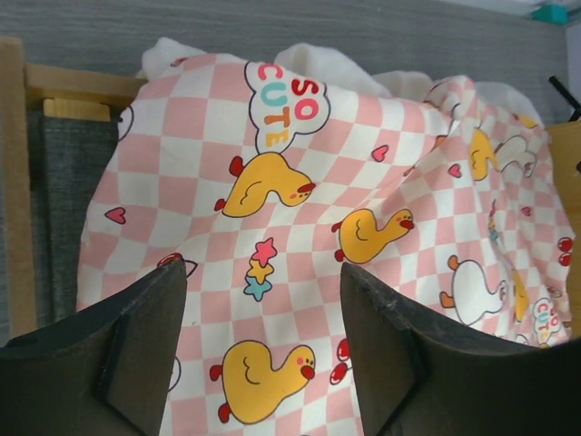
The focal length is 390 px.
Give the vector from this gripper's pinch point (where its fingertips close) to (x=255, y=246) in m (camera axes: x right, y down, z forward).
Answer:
(-0.007, -0.004, 0.053)

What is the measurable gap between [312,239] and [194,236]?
2.81 inches

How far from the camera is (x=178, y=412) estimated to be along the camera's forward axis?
0.568ft

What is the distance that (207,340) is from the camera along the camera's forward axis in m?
0.187

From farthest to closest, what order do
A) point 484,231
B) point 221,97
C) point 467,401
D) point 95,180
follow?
point 484,231, point 95,180, point 221,97, point 467,401

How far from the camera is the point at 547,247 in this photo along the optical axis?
354 mm

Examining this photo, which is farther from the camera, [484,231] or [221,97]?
[484,231]

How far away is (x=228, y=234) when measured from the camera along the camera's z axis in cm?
18.7

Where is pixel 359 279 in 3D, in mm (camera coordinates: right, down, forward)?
(20, 18, 119)

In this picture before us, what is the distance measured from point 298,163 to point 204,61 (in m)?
0.058

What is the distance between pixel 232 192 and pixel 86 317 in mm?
90

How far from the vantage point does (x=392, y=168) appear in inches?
7.76

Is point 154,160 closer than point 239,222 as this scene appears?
Yes

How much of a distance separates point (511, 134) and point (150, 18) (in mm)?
310

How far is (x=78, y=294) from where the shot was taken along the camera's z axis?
0.561ft

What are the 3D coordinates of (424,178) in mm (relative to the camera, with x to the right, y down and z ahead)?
(79, -23, 236)

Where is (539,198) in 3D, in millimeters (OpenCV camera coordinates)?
(226, -18, 367)

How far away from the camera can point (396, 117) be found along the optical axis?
185 mm

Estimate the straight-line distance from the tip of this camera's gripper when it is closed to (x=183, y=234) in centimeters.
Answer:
4.2

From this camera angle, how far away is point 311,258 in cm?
21.8

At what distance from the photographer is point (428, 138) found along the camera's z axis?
20.0cm

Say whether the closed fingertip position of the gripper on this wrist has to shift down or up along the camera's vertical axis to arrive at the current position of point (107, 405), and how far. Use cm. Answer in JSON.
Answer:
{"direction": "down", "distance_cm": 1.7}

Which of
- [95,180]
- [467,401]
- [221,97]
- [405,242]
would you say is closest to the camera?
[467,401]

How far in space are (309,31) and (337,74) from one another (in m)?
0.177

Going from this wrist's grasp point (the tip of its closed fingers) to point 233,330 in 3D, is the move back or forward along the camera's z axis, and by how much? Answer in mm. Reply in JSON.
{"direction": "forward", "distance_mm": 43}

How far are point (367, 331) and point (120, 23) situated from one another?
27.9cm

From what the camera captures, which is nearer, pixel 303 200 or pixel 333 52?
pixel 303 200
